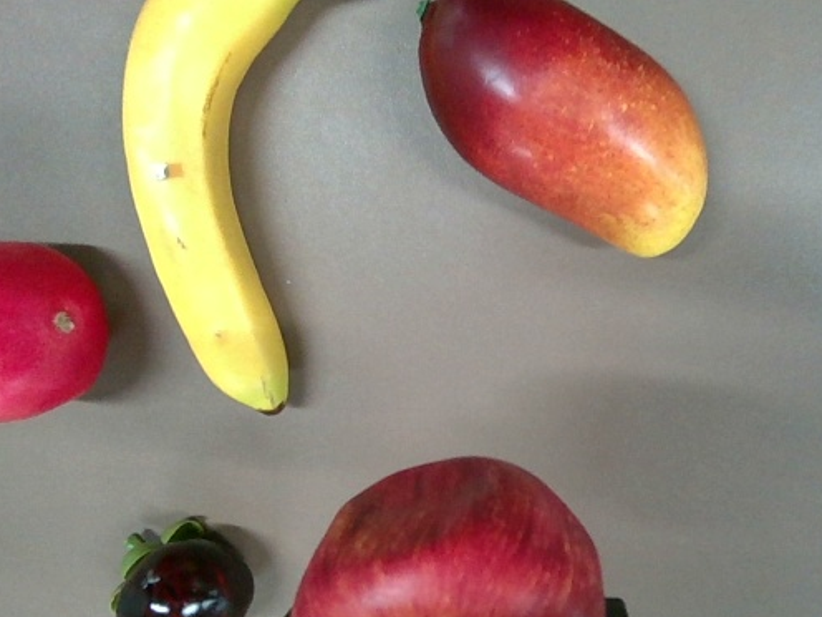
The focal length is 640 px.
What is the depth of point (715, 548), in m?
0.32
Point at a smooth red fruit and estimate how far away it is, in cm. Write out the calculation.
Pixel: (35, 317)
Edges: (36, 244), (36, 413)
Span in pixels = 413 - 244 = 169 px
Physical span: about 7.0 cm
Distance = focal length * physical span / span in pixels = 640 * 7.0 / 169 = 26.5 cm
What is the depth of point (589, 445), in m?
0.31
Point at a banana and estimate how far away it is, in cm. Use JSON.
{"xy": [193, 47], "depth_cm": 23.0}
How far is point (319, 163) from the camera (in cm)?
27.3
